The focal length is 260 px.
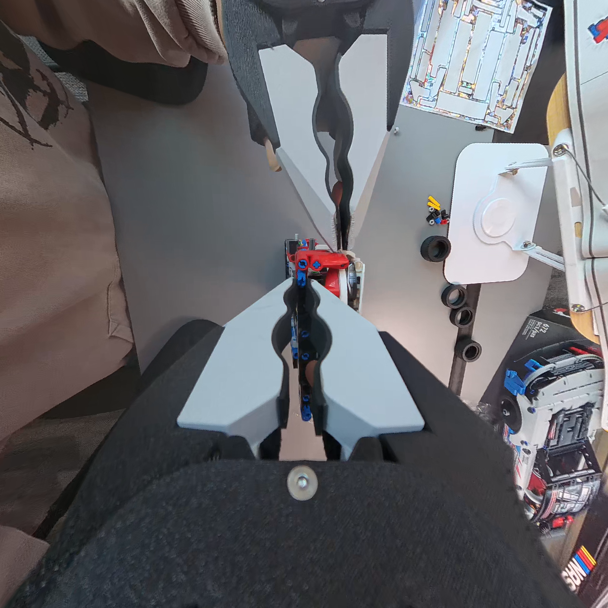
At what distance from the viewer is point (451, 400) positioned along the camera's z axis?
0.070 metres

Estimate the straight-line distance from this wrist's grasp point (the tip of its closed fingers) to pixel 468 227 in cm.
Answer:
41.8

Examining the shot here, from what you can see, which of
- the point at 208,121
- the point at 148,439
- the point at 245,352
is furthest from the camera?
the point at 208,121

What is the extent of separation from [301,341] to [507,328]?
54.5 cm

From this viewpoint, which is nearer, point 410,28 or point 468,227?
point 410,28

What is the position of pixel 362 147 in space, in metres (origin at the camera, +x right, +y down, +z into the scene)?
(0.031, -0.083, 0.135)

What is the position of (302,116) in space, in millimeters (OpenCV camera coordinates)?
(-1, -94, 128)

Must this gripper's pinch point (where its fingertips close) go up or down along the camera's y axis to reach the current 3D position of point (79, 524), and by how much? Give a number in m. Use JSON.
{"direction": "down", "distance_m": 0.055}

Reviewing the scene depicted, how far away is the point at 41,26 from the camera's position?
22.9cm

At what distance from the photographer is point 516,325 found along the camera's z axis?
1.682 ft

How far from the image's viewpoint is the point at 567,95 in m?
0.248

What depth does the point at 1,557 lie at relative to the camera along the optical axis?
178mm

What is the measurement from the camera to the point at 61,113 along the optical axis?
283 millimetres

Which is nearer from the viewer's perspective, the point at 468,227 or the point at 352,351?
the point at 352,351

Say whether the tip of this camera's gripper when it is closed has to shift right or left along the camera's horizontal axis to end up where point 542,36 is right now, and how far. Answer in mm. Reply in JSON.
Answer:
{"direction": "right", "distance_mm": 351}

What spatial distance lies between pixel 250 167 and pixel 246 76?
0.268 meters

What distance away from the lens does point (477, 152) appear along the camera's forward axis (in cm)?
40.5

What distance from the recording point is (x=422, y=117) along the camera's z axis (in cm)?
38.3

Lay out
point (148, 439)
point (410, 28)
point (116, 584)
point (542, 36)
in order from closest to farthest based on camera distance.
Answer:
point (116, 584) < point (148, 439) < point (410, 28) < point (542, 36)

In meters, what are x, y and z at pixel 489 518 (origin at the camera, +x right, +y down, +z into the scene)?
(0.035, 0.040, 0.048)

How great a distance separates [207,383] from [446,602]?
0.064m

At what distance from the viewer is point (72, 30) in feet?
0.777

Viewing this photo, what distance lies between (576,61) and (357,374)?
1.181ft

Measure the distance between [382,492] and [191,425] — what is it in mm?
46

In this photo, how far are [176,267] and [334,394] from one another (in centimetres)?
38.7

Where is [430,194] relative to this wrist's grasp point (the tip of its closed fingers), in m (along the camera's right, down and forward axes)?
(0.207, -0.165, 0.264)

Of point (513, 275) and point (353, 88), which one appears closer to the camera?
point (353, 88)
